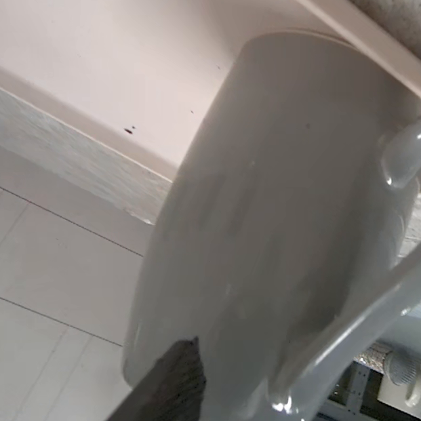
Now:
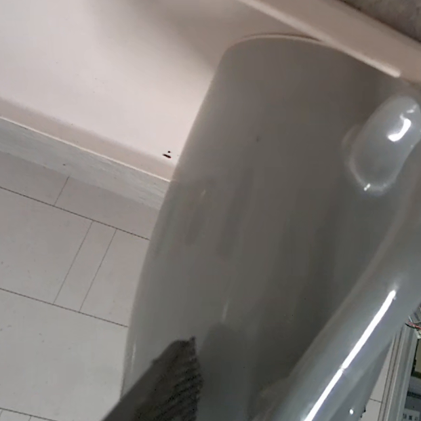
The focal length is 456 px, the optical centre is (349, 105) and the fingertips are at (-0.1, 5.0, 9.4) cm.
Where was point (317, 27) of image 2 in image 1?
[360, 38]
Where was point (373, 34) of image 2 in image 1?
[399, 53]
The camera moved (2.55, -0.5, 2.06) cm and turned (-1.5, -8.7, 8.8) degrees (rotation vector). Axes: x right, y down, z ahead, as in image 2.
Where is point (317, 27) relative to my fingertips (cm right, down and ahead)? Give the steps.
In image 1: (360, 38)
Lens distortion: small
Corrected for the turn = (360, 38) rotated by (1.5, 8.7, -8.8) degrees = (418, 18)
Disparity in x = 418 - 317 = 101 px
Pixels from centre = 418 - 349 = 69 px
Depth = (focal length · move right - pixels from centre · move ahead) / disparity = (456 · 2.55 - 69 · 2.06) / 101 = (1162.8 - 142.14) / 101 = 1020.66 / 101 = 10.1 cm
Right of the camera = (x - centre x) · depth / focal length = (317 - 349) · 10.1 / 456 = -0.7 cm
Down from the camera = (y - centre y) · depth / focal length = (27 - 105) · 10.1 / 456 = -1.7 cm
From the fingertips = (right, down, depth) - fingertips = (-0.7, -1.7, 10.1) - (-0.1, 5.0, 9.4) = (-0.6, -6.7, 0.7) cm
Between the fingers? no
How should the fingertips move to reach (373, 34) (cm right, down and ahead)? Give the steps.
In image 1: (399, 53)
Lens distortion: small
Corrected for the turn = (399, 53) rotated by (1.5, 8.7, -8.8) degrees = (461, 27)
Disparity in x = 461 - 373 = 88 px
Pixels from centre = 461 - 349 = 112 px
Depth = (focal length · move right - pixels from centre · move ahead) / disparity = (456 · 2.55 - 112 · 2.06) / 88 = (1162.8 - 230.72) / 88 = 932.08 / 88 = 10.6 cm
Right of the camera ≈ 0.5 cm
Down from the camera ≈ -1.5 cm
From the fingertips = (right, down, depth) - fingertips = (0.5, -1.5, 10.6) - (-0.1, 5.0, 9.4) = (0.6, -6.5, 1.2) cm
Between the fingers? no
